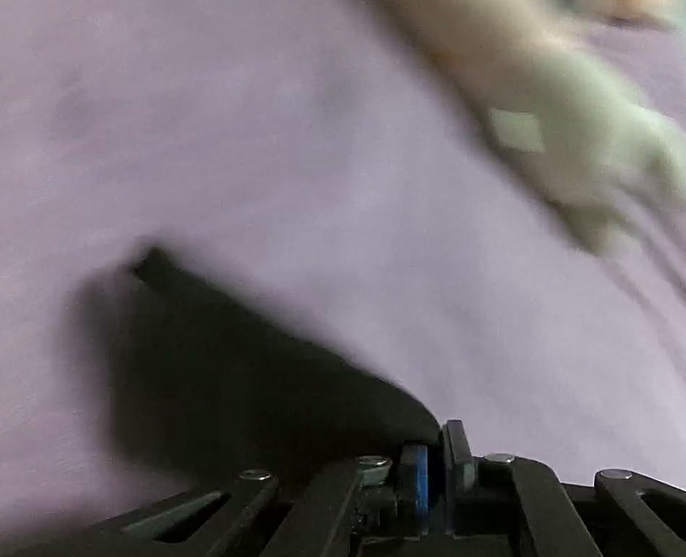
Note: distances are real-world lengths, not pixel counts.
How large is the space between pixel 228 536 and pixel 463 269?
0.903 ft

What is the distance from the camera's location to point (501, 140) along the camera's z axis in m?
0.47

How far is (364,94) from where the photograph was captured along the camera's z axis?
0.39 m

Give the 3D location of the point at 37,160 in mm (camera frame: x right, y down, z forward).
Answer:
(-129, -50, 195)

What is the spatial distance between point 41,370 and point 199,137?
0.15 meters

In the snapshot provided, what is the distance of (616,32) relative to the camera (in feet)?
2.69

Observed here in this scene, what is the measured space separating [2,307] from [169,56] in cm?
18.7

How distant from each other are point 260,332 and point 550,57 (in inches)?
15.15

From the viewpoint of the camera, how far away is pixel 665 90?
0.83 metres

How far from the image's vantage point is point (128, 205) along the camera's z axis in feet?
0.70

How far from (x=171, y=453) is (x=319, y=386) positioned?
0.05m

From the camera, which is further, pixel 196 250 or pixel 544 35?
pixel 544 35

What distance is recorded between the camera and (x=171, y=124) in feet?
0.84

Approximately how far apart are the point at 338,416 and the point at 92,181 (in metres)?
0.14

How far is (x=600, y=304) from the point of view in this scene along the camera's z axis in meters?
0.43

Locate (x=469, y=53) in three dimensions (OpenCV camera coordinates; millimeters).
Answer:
(109, -206, 451)

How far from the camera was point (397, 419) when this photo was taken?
0.480ft

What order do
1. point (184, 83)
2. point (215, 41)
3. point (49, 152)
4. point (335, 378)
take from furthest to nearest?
point (215, 41) > point (184, 83) > point (49, 152) > point (335, 378)

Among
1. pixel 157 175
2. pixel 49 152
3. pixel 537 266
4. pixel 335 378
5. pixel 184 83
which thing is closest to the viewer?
pixel 335 378

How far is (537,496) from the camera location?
0.08m

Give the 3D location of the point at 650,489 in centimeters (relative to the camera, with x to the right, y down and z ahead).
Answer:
(5.4, 3.8, 8.0)

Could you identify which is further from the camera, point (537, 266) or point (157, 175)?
point (537, 266)

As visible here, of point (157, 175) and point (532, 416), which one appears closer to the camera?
point (157, 175)
